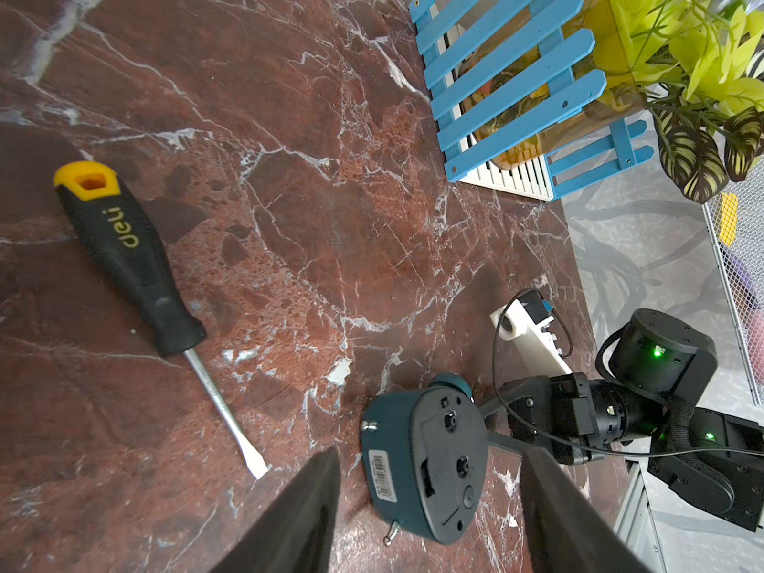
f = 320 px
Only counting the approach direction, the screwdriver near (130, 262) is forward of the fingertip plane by 68 millimeters.
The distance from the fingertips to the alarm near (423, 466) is 111 millimeters.
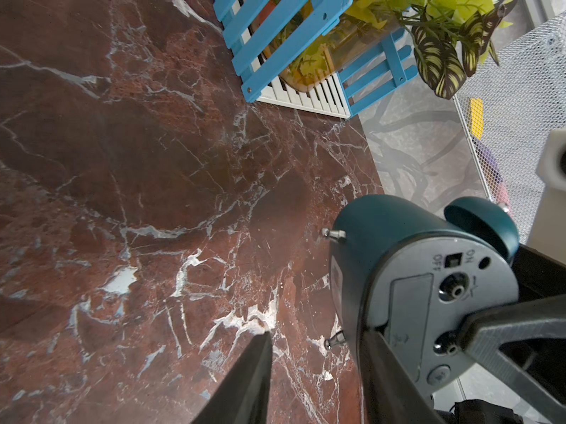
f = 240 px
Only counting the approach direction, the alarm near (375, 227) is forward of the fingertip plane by 28 millimeters.
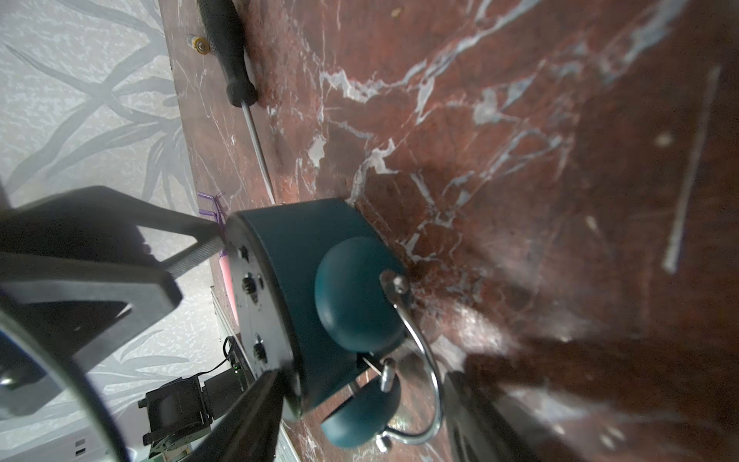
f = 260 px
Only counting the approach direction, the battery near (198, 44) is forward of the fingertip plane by 261 millimeters.
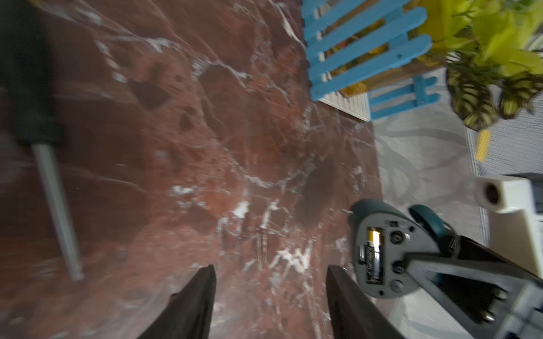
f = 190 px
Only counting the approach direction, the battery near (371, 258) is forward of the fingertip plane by 73 millimeters.
